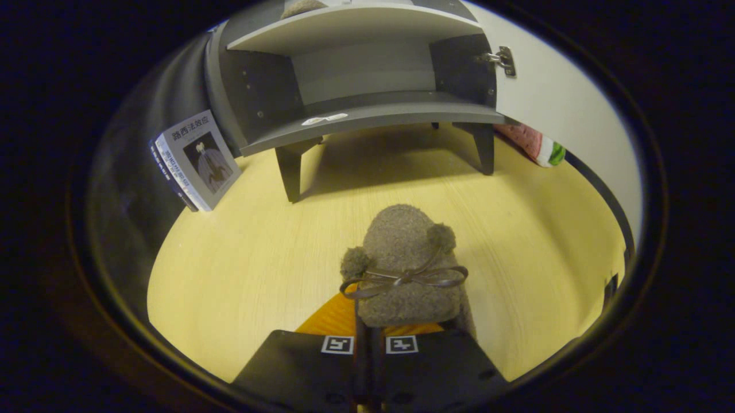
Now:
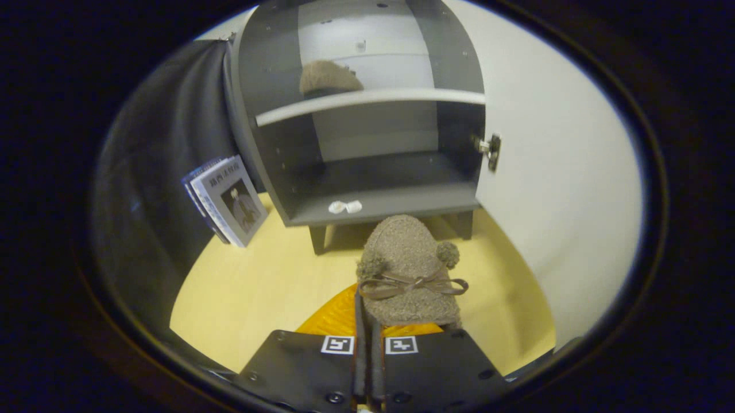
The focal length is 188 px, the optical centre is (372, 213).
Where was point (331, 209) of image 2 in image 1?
[305, 123]
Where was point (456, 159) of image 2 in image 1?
[461, 89]
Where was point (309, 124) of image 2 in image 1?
[288, 66]
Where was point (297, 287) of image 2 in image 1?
[262, 248]
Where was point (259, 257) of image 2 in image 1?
[224, 218]
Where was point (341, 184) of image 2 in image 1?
[321, 111]
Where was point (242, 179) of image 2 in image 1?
[211, 133]
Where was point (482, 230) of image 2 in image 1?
[500, 169]
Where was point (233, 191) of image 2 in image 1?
[199, 145]
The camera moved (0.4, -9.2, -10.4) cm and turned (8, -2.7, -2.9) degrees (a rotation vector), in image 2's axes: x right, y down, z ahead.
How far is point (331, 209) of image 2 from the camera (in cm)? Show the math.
In image 1: (305, 123)
Lens distortion: too large to triangulate
Depth by eye: about 32.6 cm
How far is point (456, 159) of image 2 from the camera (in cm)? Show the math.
In image 1: (461, 89)
Lens distortion: too large to triangulate
Depth by eye: about 39.3 cm
